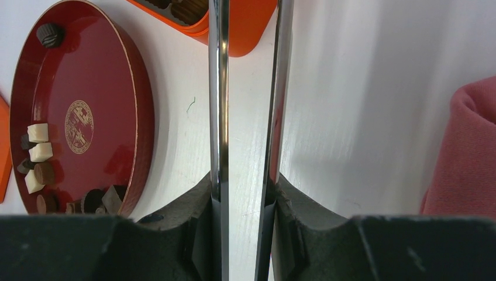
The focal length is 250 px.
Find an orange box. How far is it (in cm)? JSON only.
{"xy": [250, 13], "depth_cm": 17.5}
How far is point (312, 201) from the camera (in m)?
0.09
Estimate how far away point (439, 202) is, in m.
0.12
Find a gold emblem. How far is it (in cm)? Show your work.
Position in the image: (78, 116)
Edge pixels: (79, 100), (79, 153)
Span in the image = 153 - 100 = 53 px
Physical span ~ 6.9 cm
Depth = focal length * physical span / span in the image = 250 * 6.9 / 53 = 32.5 cm
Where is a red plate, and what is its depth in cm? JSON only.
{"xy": [81, 81], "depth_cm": 32.5}
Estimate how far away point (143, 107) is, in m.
0.24
